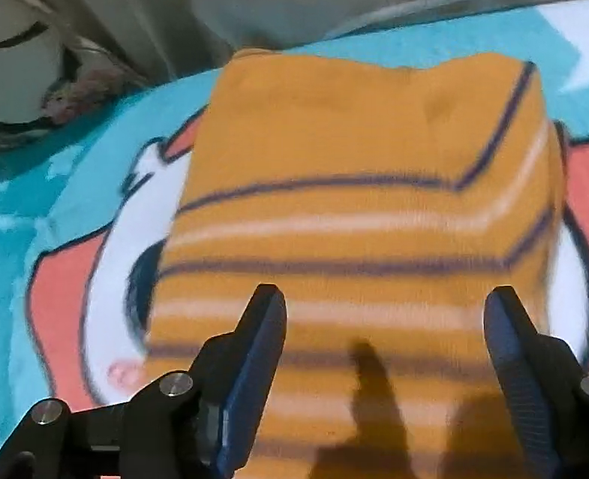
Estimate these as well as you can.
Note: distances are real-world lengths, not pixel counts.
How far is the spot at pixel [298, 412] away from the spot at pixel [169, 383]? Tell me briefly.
roughly 114 mm

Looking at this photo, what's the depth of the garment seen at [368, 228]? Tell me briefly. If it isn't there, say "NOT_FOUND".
Estimated at 195 mm.

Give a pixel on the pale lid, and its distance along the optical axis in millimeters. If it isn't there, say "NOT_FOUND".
NOT_FOUND

